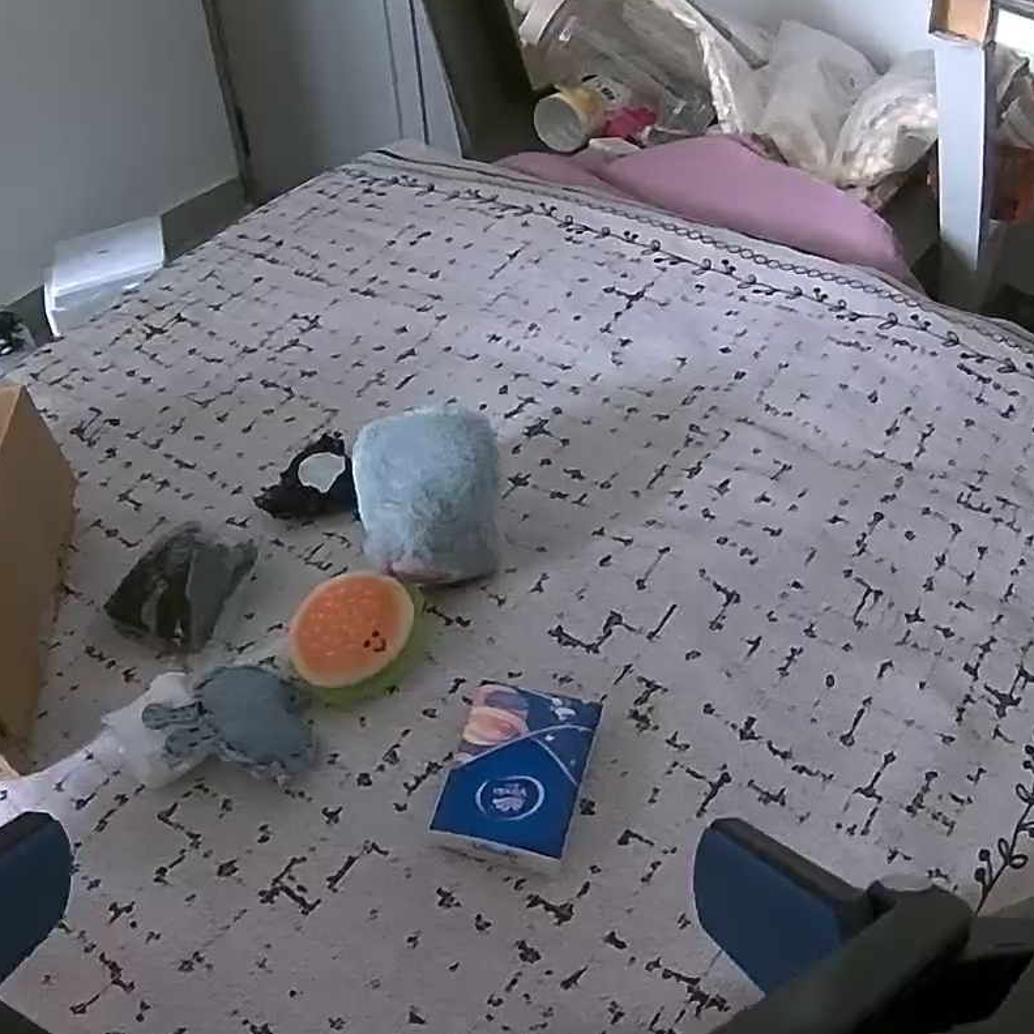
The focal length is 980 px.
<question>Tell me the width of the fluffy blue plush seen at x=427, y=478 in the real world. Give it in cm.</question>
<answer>Something like 6.2 cm.</answer>
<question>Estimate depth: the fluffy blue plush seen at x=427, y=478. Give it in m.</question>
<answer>I'd estimate 0.422 m.</answer>
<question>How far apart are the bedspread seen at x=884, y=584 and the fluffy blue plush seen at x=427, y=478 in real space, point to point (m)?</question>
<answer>Roughly 0.225 m in a straight line.</answer>
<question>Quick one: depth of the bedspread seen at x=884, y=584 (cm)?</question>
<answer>It's 42.2 cm away.</answer>
